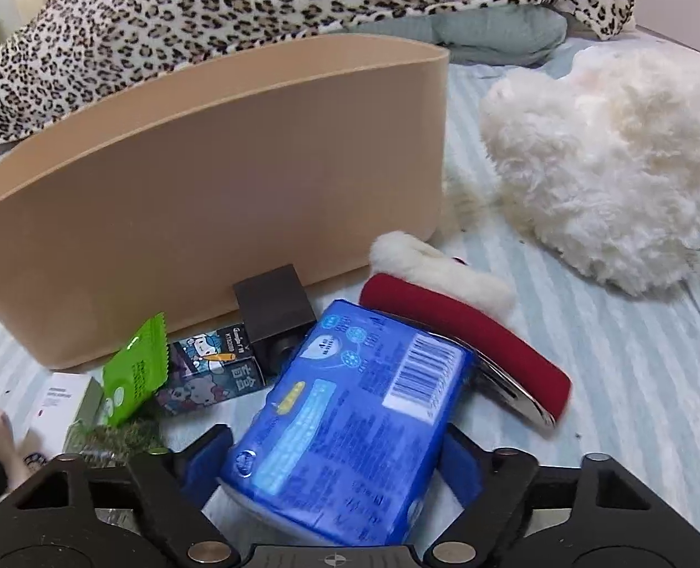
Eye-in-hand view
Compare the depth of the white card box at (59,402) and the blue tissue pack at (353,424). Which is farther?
the white card box
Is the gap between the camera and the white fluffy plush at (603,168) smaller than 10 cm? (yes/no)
no
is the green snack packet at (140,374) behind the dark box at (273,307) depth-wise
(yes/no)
no
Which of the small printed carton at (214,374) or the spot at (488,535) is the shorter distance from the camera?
the spot at (488,535)
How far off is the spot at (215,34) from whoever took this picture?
about 57.7 cm
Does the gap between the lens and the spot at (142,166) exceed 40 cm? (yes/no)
no
